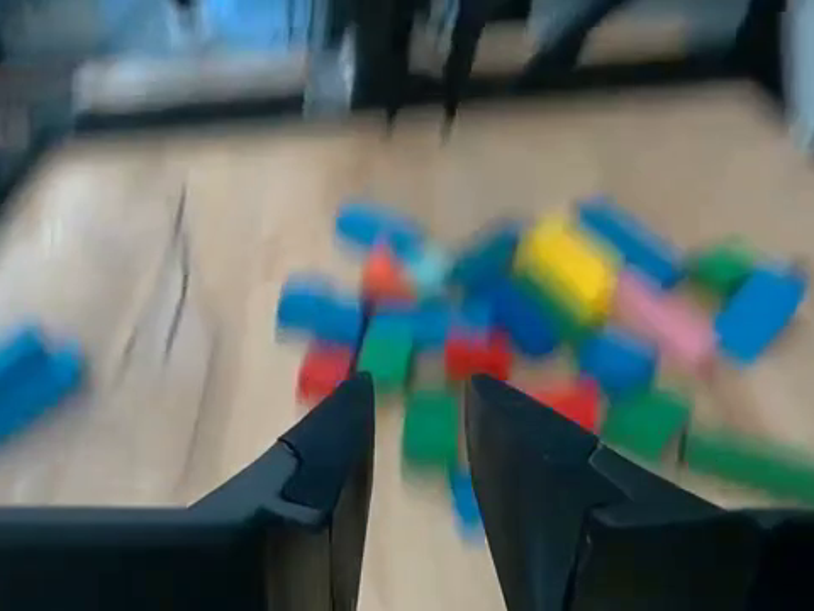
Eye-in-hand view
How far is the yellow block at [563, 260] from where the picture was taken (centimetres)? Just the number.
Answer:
37.7
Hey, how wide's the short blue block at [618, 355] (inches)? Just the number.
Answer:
1.7
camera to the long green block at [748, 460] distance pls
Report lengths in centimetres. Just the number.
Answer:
27.0
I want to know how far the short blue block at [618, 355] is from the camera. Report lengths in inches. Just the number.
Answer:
12.3
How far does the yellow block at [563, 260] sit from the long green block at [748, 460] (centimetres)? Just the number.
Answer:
16.2
